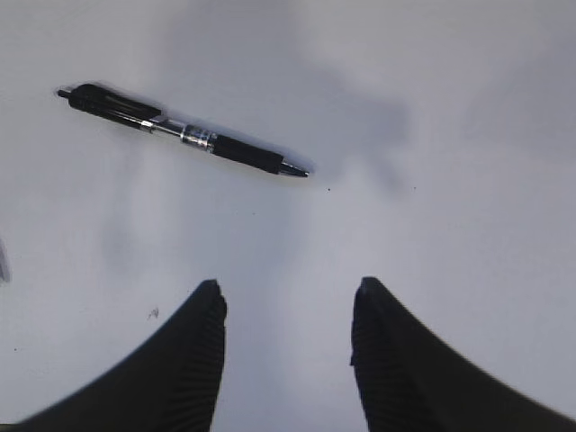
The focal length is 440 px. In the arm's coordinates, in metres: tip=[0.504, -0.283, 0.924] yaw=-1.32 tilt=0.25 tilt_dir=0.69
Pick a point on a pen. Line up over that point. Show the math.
Pen: pixel (94, 99)
Spot straight below the gripper: (306, 197)
Offset right in the image ≈ -0.117 m
Offset up in the image ≈ 0.054 m
Image right, in the arm's axes = (cos(yaw), sin(yaw)) = (cos(-1.32), sin(-1.32)) = (0.248, -0.969)
Image up, in the arm's axes = (-sin(yaw), cos(yaw)) = (0.969, 0.248)
Move = offset right * image right + offset up * image up = -0.117 * (0.248, -0.969) + 0.054 * (0.969, 0.248) = (0.023, 0.127) m
Goal = tip + move = (0.504, -0.283) + (0.023, 0.127) = (0.527, -0.156) m
Distance to move = sqrt(0.023^2 + 0.127^2) = 0.129 m
Already lined up (within 0.02 m)? 0.129 >= 0.02, so no
